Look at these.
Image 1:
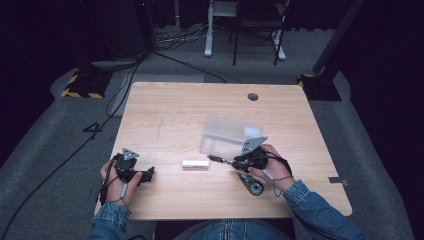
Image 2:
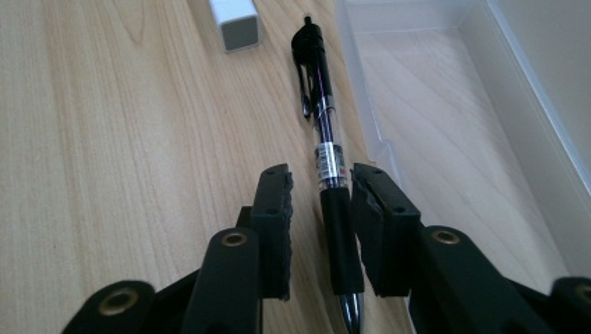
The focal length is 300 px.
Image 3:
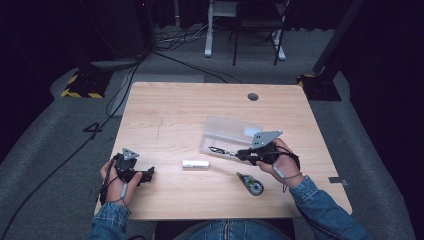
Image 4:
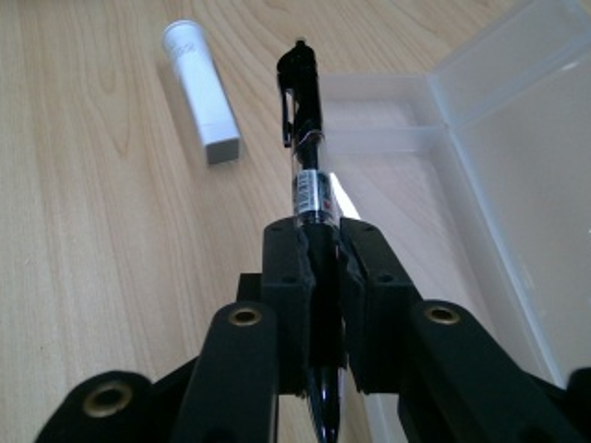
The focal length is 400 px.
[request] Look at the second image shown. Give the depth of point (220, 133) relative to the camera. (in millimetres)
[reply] around 136 millimetres
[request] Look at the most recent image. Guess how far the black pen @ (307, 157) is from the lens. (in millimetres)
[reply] around 110 millimetres
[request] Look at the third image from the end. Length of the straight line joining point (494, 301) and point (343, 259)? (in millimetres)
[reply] around 43 millimetres
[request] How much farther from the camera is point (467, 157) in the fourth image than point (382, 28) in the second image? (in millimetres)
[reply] 74 millimetres
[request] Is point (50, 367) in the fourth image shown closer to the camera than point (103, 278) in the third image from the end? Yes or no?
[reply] no
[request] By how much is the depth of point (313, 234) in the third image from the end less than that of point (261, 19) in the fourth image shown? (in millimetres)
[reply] 163 millimetres
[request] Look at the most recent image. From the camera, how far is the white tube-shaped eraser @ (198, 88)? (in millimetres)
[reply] around 210 millimetres
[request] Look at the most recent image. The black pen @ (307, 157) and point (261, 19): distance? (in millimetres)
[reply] around 212 millimetres
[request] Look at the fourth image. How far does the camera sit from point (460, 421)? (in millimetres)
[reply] around 53 millimetres
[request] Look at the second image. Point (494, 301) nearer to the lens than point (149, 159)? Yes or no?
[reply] yes
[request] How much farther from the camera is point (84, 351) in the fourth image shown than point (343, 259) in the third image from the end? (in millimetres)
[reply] 71 millimetres
